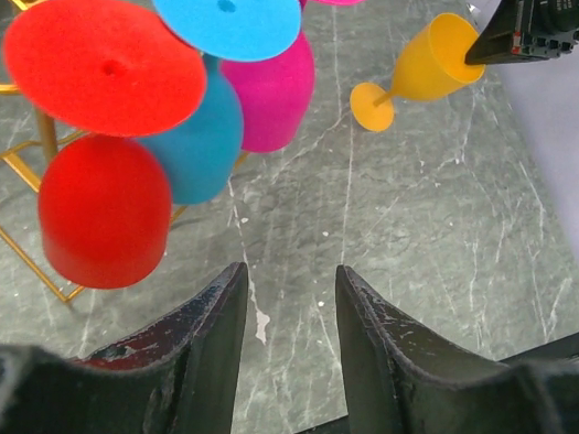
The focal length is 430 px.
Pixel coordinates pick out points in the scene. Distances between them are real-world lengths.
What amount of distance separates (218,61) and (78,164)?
9.8 centimetres

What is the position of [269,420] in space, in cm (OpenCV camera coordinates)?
(-2.2, 22.3, 47.0)

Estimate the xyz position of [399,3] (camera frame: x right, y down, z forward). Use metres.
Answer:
(0.210, -0.406, 0.815)

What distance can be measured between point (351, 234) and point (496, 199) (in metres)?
0.304

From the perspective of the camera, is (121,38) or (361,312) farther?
(121,38)

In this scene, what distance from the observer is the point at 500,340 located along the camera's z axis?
2.053 feet

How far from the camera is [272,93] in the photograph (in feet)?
1.058

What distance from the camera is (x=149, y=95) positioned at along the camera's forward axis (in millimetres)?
175

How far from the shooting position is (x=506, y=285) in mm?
668

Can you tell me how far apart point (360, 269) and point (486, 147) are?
374mm

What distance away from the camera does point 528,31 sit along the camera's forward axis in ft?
1.347

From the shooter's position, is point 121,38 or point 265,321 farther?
point 265,321

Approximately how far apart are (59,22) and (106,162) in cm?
7.0

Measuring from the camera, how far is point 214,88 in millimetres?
263

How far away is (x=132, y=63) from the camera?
0.595ft

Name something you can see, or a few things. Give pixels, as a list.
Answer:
- red glass (104,212)

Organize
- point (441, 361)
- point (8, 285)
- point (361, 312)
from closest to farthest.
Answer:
1. point (441, 361)
2. point (361, 312)
3. point (8, 285)

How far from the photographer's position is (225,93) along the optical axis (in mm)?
275
